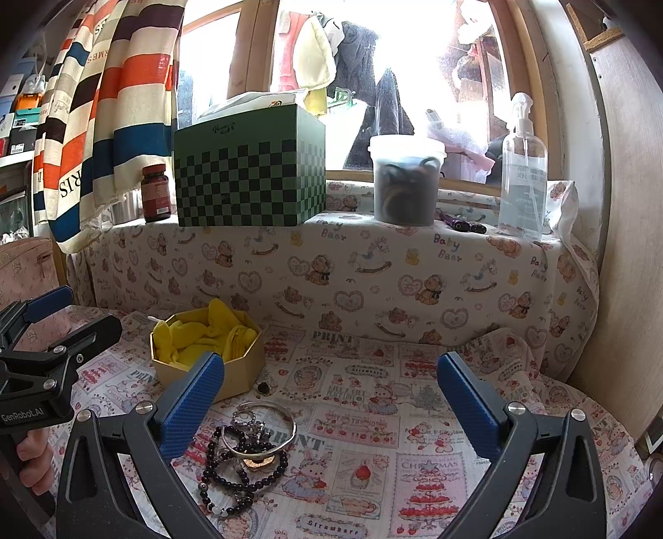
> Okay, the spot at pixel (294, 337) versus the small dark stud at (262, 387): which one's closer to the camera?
small dark stud at (262, 387)
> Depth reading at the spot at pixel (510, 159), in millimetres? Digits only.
254
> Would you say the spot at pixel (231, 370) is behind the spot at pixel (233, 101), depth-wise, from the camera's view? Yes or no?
No
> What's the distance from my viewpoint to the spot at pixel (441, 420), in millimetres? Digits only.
187
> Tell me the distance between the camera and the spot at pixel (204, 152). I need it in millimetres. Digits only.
246
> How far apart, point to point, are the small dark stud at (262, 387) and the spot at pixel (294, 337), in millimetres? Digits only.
100
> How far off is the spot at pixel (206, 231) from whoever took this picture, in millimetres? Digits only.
313
